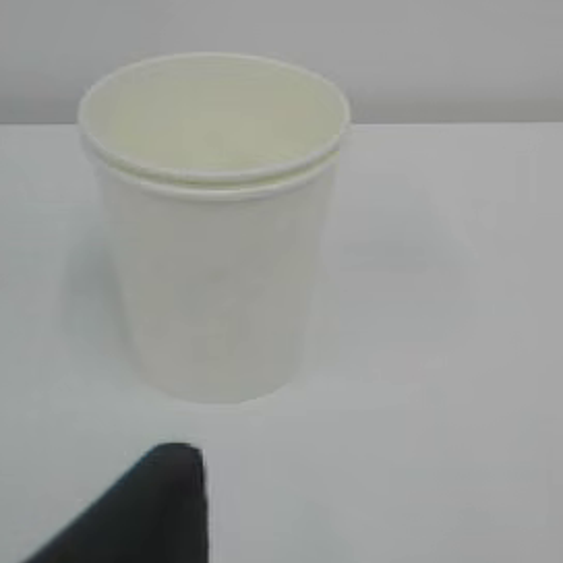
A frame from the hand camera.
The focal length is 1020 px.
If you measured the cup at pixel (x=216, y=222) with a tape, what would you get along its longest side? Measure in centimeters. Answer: about 10 centimeters
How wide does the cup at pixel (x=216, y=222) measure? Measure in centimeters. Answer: about 6 centimeters
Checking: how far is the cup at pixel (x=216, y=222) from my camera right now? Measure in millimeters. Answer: about 262 millimeters
